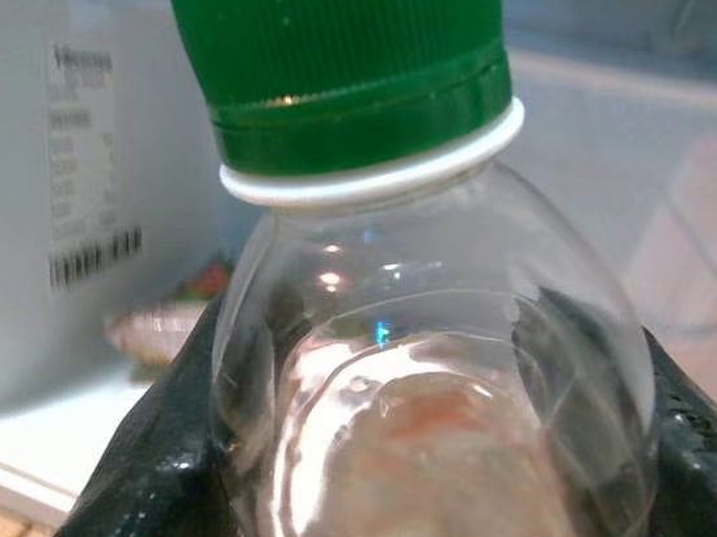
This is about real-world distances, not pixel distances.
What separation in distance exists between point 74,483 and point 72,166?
146mm

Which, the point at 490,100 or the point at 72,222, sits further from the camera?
the point at 72,222

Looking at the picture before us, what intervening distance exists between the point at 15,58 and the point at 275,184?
0.22 metres

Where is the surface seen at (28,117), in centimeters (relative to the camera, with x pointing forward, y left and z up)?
(23.0, 14.5, 6.6)

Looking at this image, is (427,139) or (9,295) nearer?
(427,139)

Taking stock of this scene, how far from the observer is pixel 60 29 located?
22.9cm

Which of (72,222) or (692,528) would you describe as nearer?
(692,528)

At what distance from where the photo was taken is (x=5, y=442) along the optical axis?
23.3 centimetres

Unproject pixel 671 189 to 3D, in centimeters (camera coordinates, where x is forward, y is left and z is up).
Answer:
(24.2, -14.5, 3.7)

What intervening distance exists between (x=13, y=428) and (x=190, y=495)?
23.2 centimetres

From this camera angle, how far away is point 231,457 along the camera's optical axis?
0.204 feet

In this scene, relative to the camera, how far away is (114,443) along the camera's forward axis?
6.1cm

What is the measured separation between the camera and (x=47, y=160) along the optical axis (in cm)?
24.6

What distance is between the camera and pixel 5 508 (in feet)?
0.72

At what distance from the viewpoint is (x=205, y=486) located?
59mm

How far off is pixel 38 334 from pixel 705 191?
326mm

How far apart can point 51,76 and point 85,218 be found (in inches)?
2.90

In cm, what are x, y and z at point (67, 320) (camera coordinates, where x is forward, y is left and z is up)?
(28.0, 15.3, -2.7)

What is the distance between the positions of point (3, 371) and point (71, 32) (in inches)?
6.36

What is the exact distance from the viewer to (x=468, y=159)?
5.8 centimetres

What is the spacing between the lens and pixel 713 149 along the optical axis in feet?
0.74
